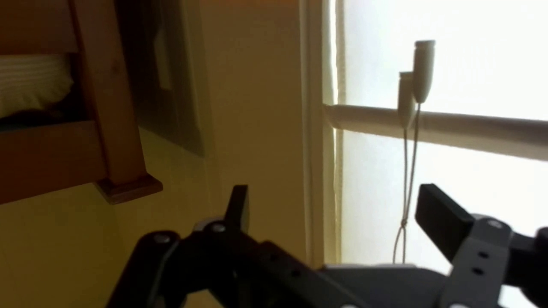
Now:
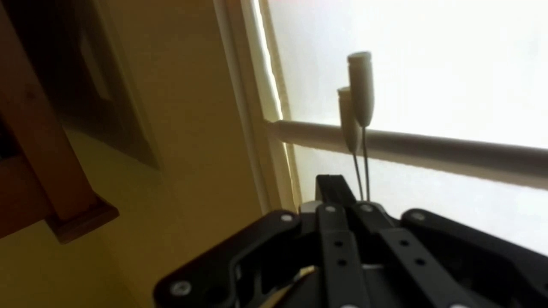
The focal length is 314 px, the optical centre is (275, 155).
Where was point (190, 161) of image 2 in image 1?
[242, 143]
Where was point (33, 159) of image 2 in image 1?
[104, 124]
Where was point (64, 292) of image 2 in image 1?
[75, 279]
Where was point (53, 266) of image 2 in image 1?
[71, 251]
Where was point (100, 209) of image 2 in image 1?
[147, 181]
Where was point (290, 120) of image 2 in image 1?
[347, 104]
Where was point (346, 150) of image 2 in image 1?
[397, 131]
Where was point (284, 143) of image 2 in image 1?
[334, 129]
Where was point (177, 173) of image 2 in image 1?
[225, 155]
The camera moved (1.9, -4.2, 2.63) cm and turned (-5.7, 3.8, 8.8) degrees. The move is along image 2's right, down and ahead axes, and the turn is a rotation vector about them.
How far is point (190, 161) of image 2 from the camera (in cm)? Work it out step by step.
Same point in image 1: (242, 143)
Lens distortion: small
With the camera's turn undone = (242, 143) rotated by (5.7, -3.8, -8.8) degrees = (217, 118)
Parallax in y = 118 − 161 = -43 px
Pixels from centre = 118 − 155 = -37 px
Depth = (focal length × move down − pixels from centre × move ahead) / parallax = (314 × (-4.2) − (-37) × 2.63) / (-43) = (-1318.8 − (-97.31)) / (-43) = -1221.49 / (-43) = 28.4 cm
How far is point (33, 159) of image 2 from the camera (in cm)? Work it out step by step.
Same point in image 1: (104, 124)
Lens distortion: small
With the camera's turn undone = (104, 124) rotated by (5.7, -3.8, -8.8) degrees = (69, 120)
Parallax in y = 120 − 159 = -39 px
Pixels from centre = 120 − 155 = -35 px
Depth = (focal length × move down − pixels from centre × move ahead) / parallax = (314 × (-4.2) − (-35) × 2.63) / (-39) = (-1318.8 − (-92.05)) / (-39) = -1226.75 / (-39) = 31.5 cm
